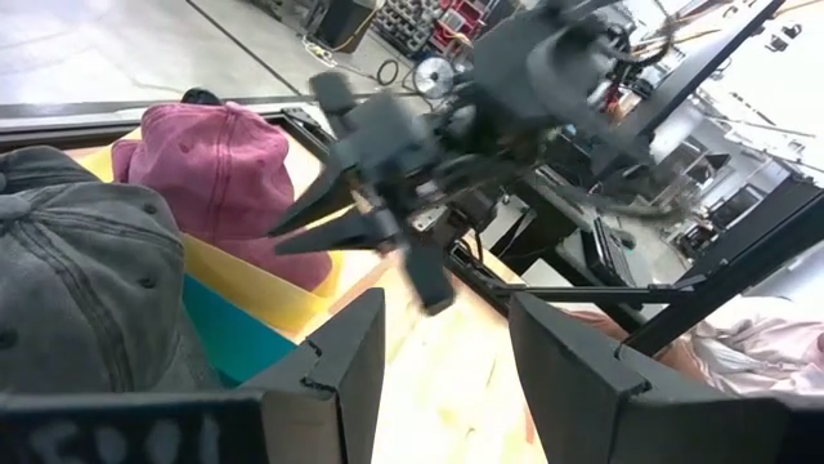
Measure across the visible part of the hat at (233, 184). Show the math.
Real size ≈ 12.9 cm
Endpoints: (206, 242), (264, 120)
Apparent size = √((264 − 206)² + (242 − 120)²) = 135 px
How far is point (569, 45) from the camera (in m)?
0.221
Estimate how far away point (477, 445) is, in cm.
46.6
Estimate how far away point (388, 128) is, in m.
0.245
